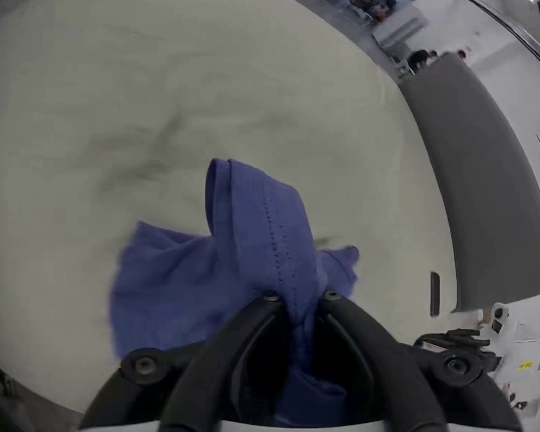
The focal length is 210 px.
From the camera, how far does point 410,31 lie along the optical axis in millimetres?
3190

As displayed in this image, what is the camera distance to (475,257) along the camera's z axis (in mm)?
584

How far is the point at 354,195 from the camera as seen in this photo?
40.8 centimetres

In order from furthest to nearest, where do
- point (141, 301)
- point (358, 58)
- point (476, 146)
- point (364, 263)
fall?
point (358, 58), point (476, 146), point (364, 263), point (141, 301)

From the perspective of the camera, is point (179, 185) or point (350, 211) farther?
point (350, 211)

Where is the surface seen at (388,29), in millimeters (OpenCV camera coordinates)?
(3314, -5444, 3639)

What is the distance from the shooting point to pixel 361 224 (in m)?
0.394

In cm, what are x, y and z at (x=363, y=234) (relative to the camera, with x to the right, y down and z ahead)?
(18.8, 4.2, 39.0)

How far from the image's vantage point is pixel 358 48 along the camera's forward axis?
878mm

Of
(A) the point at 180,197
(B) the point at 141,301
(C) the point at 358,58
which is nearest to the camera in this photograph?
(B) the point at 141,301

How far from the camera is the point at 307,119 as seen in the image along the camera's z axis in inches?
15.76

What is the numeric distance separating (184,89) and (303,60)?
0.397 m

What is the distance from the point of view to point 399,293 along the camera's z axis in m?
0.404

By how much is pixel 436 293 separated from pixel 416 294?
6.61 inches

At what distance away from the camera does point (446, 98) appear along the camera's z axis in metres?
0.733

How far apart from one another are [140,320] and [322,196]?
32.8cm

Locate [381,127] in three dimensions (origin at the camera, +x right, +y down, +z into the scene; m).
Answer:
(0.385, -0.305, 0.603)

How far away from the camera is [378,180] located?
0.478 metres

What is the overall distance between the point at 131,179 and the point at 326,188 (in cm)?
31.2

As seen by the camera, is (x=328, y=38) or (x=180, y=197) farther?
(x=328, y=38)

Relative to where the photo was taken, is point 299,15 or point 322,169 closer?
point 322,169

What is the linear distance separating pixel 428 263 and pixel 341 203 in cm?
42.7

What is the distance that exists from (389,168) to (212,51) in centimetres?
56.5
